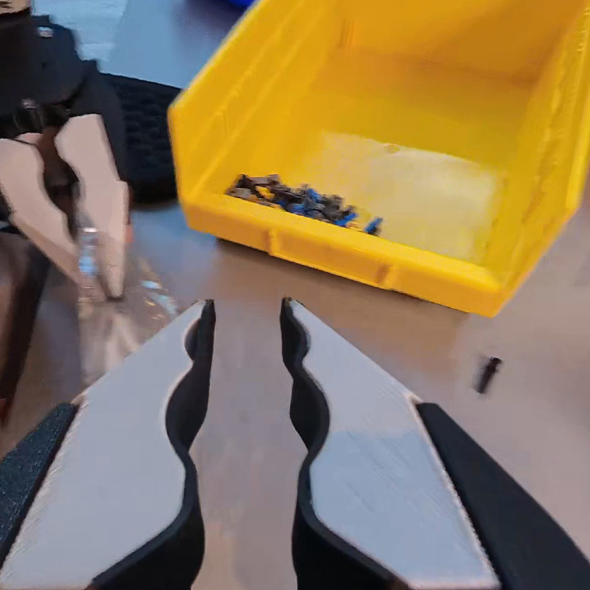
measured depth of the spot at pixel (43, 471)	7.3 cm
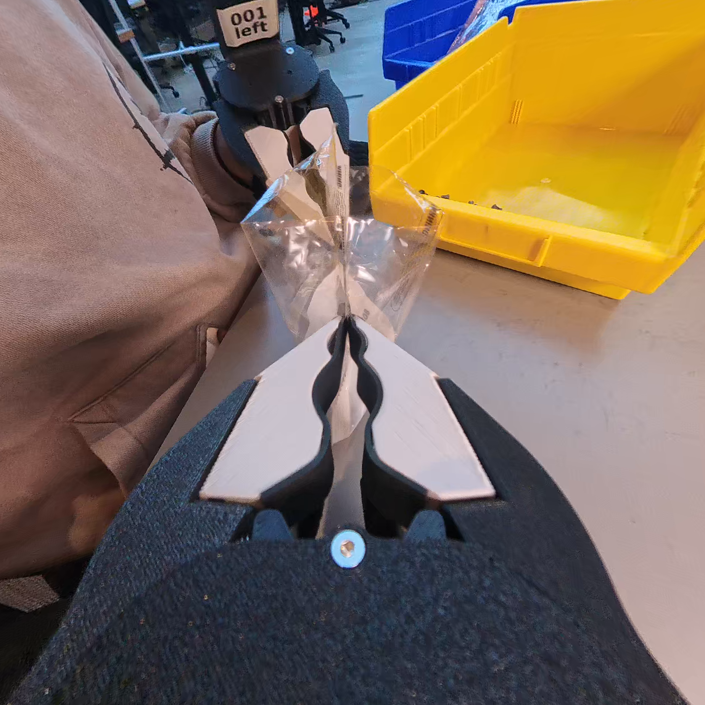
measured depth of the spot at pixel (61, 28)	19.8 cm
